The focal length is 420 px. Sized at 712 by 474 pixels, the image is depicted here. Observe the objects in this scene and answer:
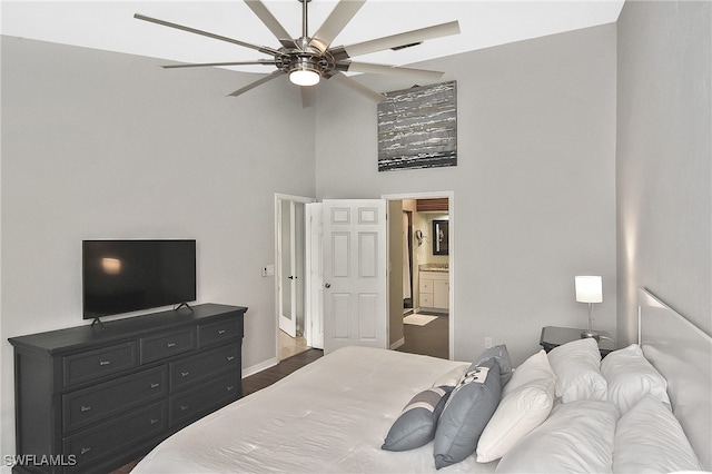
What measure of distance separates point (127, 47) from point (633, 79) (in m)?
4.04

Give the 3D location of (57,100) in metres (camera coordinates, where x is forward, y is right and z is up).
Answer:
(3.18, -2.25, 1.03)

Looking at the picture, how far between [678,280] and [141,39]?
4088mm

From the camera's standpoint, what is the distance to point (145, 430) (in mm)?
3115

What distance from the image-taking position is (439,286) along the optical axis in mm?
8336

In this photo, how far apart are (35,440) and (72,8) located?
2967 millimetres

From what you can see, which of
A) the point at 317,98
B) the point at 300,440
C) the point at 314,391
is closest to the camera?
the point at 300,440

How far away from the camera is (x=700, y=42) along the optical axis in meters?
1.50

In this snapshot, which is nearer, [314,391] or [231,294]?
[314,391]

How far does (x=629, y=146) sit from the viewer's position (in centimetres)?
324

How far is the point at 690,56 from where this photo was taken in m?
1.63

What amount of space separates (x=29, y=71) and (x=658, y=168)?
4.11 m

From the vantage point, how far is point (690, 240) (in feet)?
5.33

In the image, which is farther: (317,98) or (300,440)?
(317,98)

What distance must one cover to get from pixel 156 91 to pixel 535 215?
12.7 feet

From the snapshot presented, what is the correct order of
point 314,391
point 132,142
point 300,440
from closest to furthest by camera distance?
point 300,440, point 314,391, point 132,142

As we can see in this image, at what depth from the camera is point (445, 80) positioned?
4.82 meters

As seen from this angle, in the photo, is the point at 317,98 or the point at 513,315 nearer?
the point at 513,315

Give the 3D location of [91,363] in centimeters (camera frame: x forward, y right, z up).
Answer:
(280, -176, -84)

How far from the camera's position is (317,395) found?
2410 millimetres

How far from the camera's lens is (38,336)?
2936 mm

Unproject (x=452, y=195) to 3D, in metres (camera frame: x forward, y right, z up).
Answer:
(4.82, 1.10, 0.48)

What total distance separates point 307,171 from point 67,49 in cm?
290
